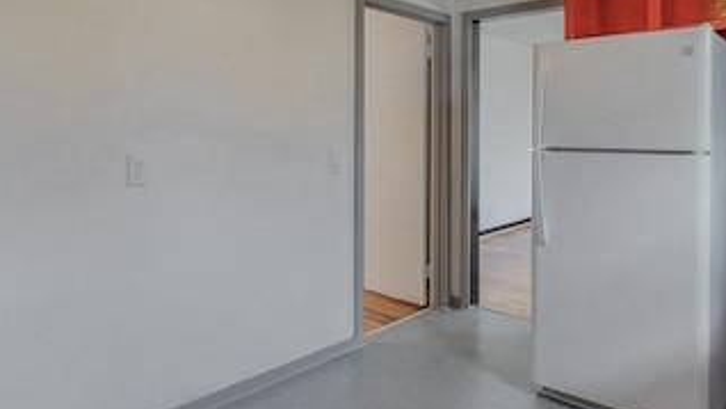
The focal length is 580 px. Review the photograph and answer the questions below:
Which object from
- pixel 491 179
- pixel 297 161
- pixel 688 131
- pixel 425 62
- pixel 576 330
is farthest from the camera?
pixel 491 179

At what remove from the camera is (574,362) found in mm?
2515

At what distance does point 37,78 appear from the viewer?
208 centimetres

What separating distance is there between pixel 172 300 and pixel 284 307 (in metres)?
0.60

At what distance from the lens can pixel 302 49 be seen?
2899 mm

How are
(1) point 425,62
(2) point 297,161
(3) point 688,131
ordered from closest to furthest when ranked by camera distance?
(3) point 688,131 → (2) point 297,161 → (1) point 425,62

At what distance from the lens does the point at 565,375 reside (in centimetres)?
256

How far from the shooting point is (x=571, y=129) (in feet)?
7.82

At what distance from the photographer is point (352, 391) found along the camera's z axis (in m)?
2.86

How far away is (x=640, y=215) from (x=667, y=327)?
439mm

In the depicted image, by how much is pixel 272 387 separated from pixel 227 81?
4.80 ft

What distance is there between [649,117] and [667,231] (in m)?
0.45

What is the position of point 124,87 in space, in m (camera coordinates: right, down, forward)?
(-0.91, -0.46, 2.29)

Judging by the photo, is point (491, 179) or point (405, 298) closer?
point (405, 298)

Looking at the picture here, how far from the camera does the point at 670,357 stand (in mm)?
2217

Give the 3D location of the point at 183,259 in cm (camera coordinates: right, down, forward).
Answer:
(-74, 21, 257)

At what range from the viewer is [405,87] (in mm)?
3960

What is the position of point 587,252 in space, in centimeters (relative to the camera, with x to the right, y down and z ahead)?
(96, 20, 241)

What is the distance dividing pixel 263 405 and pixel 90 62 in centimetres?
162

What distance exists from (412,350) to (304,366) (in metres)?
0.61

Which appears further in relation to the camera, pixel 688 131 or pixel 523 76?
pixel 523 76

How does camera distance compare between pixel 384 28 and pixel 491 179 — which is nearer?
pixel 384 28

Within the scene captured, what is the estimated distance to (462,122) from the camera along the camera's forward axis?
3801mm
